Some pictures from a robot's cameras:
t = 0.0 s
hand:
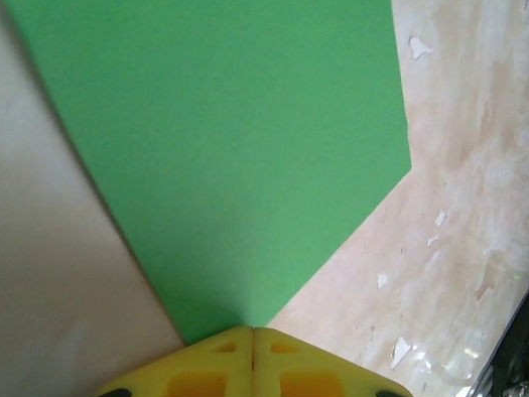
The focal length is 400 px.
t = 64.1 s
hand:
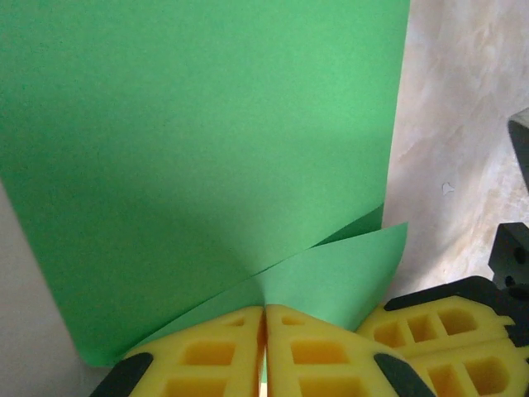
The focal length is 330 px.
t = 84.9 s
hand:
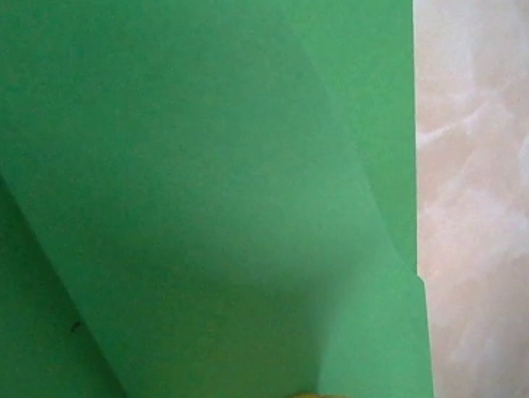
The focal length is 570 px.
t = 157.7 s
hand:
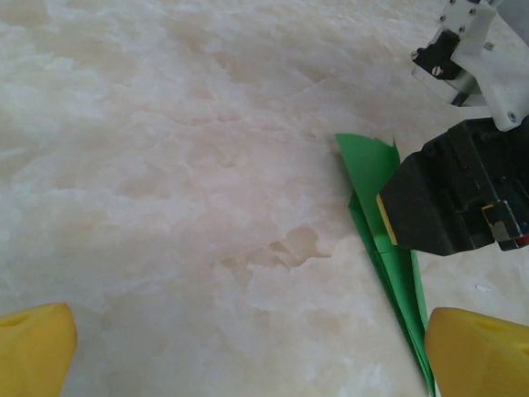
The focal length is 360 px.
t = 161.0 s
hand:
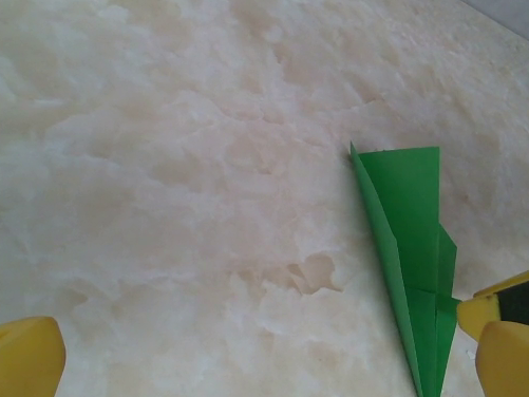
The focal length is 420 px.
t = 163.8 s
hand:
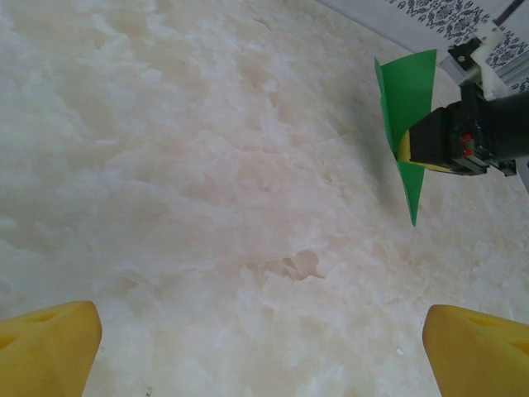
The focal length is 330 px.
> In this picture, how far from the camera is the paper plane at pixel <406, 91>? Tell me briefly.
About 36.6 centimeters from the camera.
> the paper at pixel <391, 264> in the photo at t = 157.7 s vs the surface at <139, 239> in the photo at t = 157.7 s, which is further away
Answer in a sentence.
The paper at pixel <391, 264> in the photo at t = 157.7 s is more distant.
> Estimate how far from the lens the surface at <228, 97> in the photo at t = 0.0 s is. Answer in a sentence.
Its depth is about 8.0 centimeters.
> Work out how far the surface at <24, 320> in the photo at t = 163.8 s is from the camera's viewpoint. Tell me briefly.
Depth: 7.9 centimeters.
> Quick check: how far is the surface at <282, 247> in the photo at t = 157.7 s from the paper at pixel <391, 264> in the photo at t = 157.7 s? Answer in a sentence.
They're about 8.3 centimeters apart.
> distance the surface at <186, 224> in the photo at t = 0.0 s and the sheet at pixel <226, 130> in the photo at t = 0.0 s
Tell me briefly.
Somewhere around 2.1 centimeters.
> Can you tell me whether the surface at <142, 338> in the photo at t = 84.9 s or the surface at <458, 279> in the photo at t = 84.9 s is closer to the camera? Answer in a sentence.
That's the surface at <142, 338> in the photo at t = 84.9 s.
